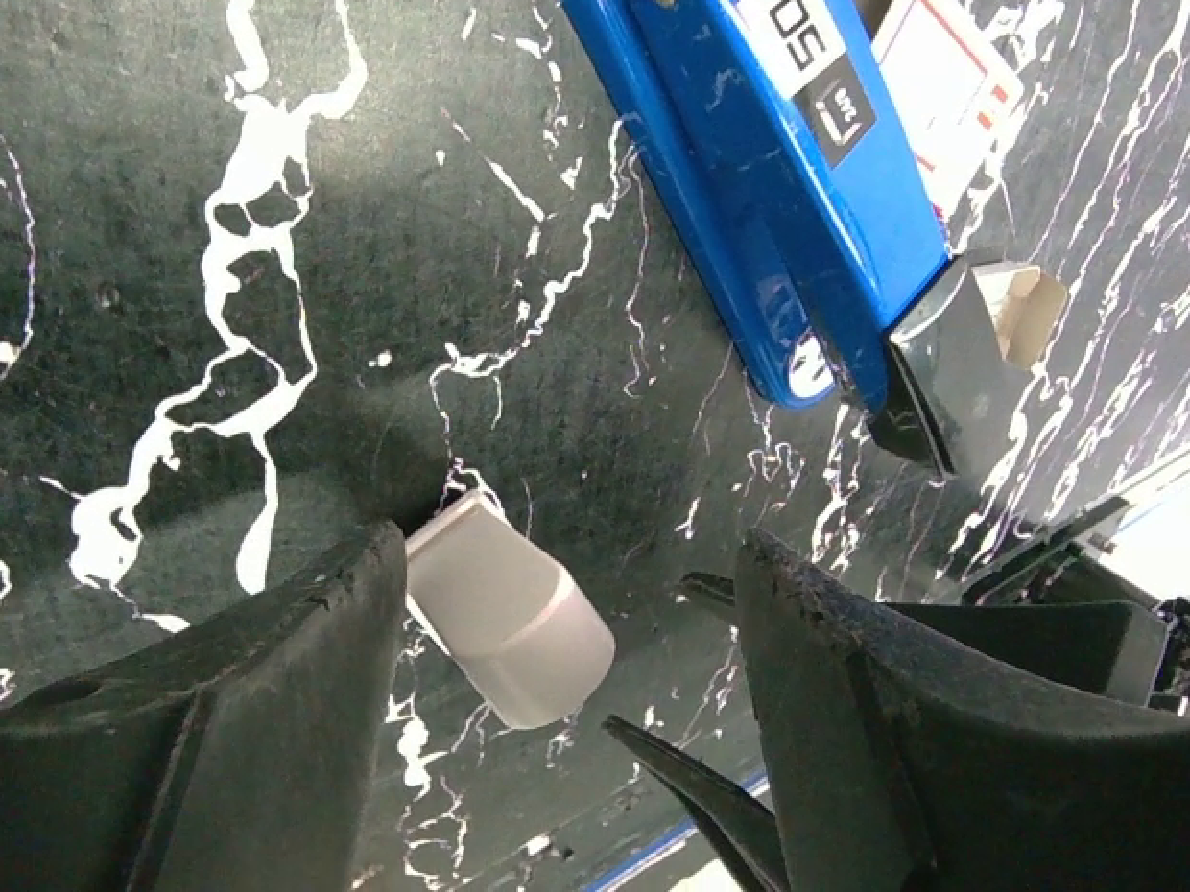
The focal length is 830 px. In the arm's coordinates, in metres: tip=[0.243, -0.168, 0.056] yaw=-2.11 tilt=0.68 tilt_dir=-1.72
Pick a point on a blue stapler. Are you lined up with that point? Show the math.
Blue stapler: at (728, 48)
Spot straight below the gripper: (448, 426)
Error right in the picture ~ 0.039 m
Error up in the picture ~ 0.076 m
Picture right, in the arm's axes = (cos(yaw), sin(yaw)) = (cos(-2.11), sin(-2.11)) = (-0.513, -0.858)
Picture up, in the arm's axes = (-sin(yaw), cos(yaw)) = (0.858, -0.513)
Move = error right * picture right + error up * picture up = 0.039 * (-0.513, -0.858) + 0.076 * (0.858, -0.513) = (0.045, -0.072) m
Goal = tip + move = (0.243, -0.168) + (0.045, -0.072) = (0.288, -0.240) m
Distance to move = sqrt(0.045**2 + (-0.072)**2) = 0.085 m
Lined up (within 0.02 m)? 0.085 >= 0.02, so no
